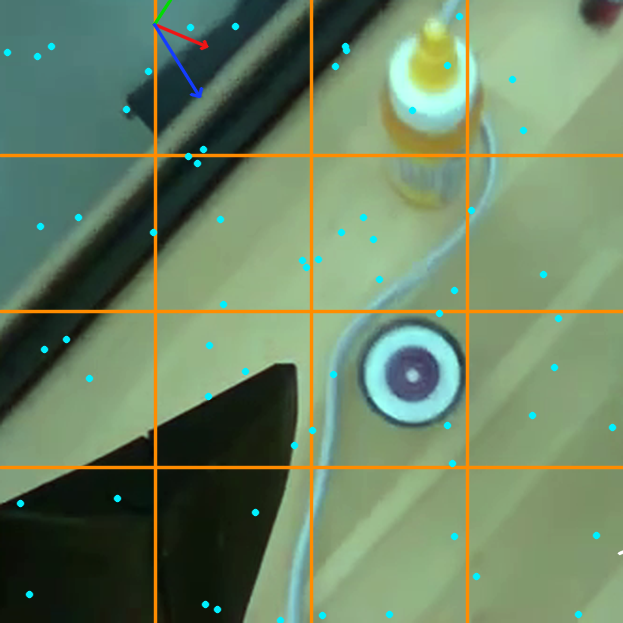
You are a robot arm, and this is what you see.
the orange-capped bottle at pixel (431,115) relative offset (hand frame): Left 0.2 cm; up 4.2 cm; forward 9.5 cm.
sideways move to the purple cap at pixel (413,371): Left 0.7 cm.
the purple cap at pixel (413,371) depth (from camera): 17.1 cm.
